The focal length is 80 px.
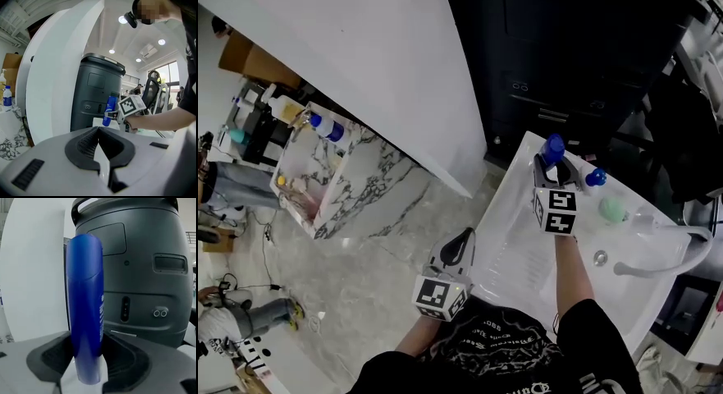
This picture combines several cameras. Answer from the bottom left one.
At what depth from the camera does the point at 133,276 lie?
0.254m

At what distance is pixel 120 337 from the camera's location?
77 mm

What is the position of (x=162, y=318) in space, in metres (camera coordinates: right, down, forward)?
(0.218, 0.078, 0.241)

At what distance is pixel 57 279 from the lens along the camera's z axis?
312 millimetres

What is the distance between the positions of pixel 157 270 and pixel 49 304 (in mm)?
405

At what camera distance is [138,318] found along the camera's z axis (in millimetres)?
271

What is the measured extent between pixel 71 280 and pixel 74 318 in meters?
0.031

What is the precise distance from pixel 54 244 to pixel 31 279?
0.557ft

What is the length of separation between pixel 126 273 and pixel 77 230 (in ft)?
1.066

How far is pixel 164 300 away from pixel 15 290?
1.580 ft

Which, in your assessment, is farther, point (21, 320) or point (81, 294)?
point (21, 320)

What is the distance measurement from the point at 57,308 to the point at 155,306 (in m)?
0.372

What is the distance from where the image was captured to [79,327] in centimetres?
6.5

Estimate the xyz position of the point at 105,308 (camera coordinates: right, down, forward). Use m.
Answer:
(0.028, 0.047, 0.314)

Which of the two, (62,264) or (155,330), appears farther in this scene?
(62,264)

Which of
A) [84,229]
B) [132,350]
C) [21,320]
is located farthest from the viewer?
[84,229]

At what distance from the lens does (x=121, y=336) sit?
7.8 centimetres

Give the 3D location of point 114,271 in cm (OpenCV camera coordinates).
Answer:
(5.8, -8.3, 27.4)

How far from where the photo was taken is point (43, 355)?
0.043m

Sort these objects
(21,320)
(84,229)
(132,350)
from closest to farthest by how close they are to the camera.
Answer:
(132,350), (21,320), (84,229)

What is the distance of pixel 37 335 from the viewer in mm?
264

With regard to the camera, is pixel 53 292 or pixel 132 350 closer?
pixel 132 350

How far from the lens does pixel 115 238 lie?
25.0 centimetres
